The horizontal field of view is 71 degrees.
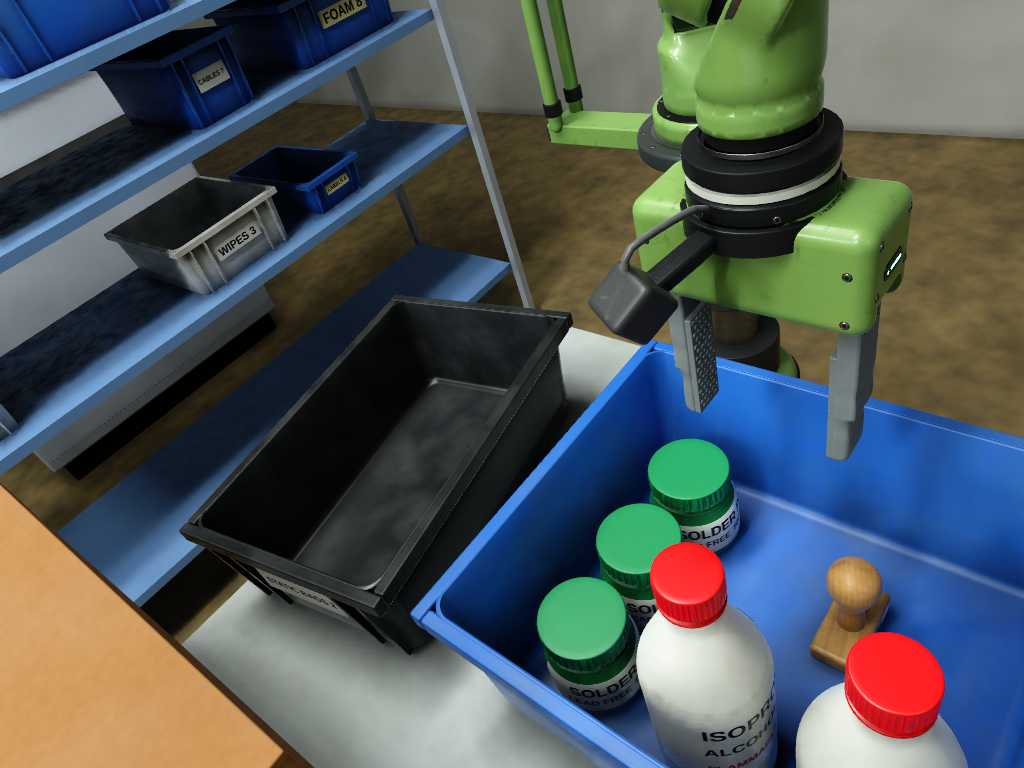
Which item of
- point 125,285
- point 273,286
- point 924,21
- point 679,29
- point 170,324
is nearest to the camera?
point 679,29

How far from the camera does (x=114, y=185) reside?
4.175 ft

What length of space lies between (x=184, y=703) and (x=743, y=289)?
0.290 meters

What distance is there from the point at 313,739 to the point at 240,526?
18.6cm

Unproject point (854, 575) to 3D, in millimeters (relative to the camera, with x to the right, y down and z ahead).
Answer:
(206, 115, 430)

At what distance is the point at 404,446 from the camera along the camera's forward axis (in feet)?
2.418

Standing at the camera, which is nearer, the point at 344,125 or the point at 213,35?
the point at 213,35

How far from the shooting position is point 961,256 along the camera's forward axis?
190.0 cm

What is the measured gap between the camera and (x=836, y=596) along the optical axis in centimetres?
43.7

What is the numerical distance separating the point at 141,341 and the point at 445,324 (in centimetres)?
94.9

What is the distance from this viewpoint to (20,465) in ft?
7.686

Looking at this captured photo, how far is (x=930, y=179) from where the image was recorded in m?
2.194

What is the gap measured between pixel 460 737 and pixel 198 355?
2118 mm

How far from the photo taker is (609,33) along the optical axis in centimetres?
289.2

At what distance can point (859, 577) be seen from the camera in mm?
429

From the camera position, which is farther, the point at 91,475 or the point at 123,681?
the point at 91,475

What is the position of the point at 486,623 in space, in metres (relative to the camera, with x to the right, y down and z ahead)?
(-0.017, 0.162, 0.483)

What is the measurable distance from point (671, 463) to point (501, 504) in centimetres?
16.4

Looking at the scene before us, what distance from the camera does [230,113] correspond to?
1420 millimetres

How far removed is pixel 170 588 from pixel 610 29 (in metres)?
2.553

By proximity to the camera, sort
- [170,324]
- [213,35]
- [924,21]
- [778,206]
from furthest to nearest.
1. [924,21]
2. [170,324]
3. [213,35]
4. [778,206]

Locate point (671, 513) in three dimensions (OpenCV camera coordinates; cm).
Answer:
(11.9, 9.6, 53.2)

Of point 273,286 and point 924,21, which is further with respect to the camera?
point 273,286
